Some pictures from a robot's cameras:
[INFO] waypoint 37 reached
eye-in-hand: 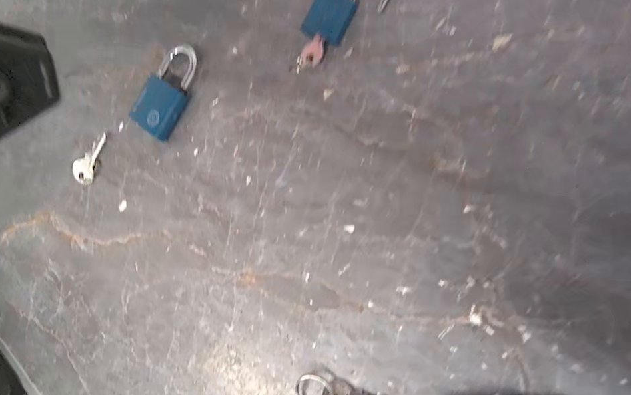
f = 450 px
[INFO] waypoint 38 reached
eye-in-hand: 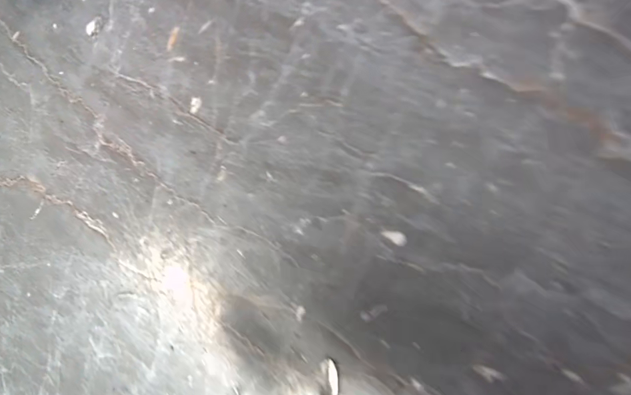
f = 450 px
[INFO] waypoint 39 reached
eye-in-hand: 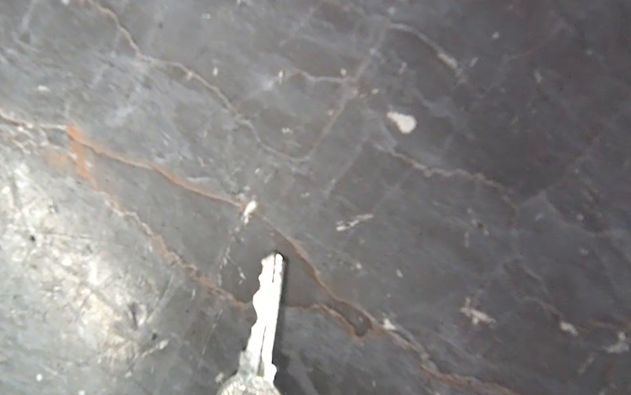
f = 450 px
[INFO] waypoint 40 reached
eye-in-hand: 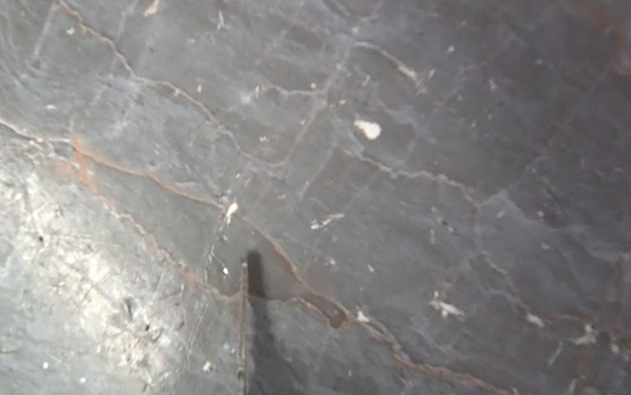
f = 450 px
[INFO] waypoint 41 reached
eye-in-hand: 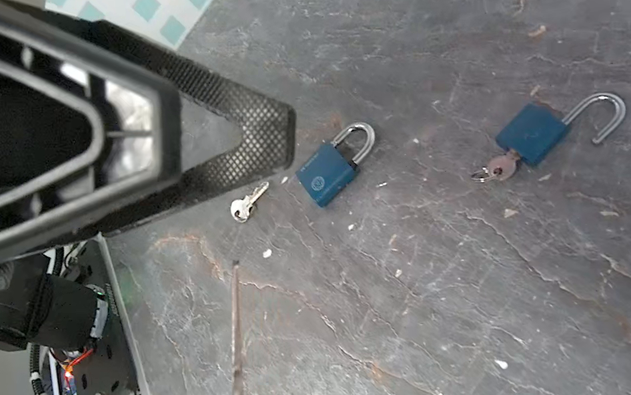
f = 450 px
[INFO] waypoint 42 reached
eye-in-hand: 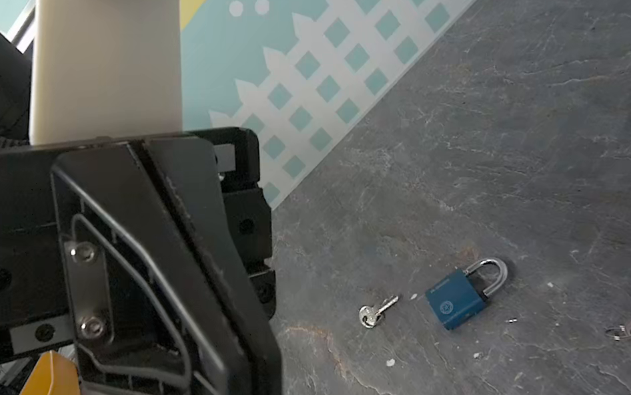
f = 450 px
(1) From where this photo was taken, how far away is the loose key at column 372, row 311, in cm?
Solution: approx. 43.8 centimeters
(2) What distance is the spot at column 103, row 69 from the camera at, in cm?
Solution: approx. 12.2 centimeters
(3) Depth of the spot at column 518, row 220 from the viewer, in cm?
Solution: approx. 40.2 centimeters
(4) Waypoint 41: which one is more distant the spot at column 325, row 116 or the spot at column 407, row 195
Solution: the spot at column 325, row 116
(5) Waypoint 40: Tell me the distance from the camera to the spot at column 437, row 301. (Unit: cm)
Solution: approx. 10.5 centimeters
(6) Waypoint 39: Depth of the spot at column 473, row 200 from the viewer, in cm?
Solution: approx. 9.8 centimeters
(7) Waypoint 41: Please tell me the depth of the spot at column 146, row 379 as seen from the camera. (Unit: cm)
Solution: approx. 36.5 centimeters
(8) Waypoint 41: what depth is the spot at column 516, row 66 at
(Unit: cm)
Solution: approx. 30.6 centimeters
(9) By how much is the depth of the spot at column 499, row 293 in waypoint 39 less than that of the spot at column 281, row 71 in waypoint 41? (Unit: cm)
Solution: 33.1 centimeters
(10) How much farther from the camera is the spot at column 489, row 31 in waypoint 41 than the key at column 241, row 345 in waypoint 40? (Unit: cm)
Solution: 22.5 centimeters
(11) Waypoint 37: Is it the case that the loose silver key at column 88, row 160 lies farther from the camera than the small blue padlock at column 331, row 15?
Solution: yes
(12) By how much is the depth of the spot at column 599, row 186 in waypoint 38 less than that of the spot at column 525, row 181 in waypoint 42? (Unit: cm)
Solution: 29.7 centimeters
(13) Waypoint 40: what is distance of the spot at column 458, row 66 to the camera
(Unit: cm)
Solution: approx. 10.4 centimeters
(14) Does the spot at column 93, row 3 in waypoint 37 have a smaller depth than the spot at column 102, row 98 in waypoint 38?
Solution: no
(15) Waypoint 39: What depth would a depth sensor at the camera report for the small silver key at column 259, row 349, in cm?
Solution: approx. 9.4 centimeters
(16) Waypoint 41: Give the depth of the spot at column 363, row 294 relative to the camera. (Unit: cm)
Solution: approx. 29.5 centimeters
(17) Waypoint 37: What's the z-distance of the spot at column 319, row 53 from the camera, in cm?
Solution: approx. 27.3 centimeters
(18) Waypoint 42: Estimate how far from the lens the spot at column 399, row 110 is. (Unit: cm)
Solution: approx. 61.9 centimeters
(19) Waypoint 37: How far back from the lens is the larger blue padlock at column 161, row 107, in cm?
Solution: approx. 30.1 centimeters
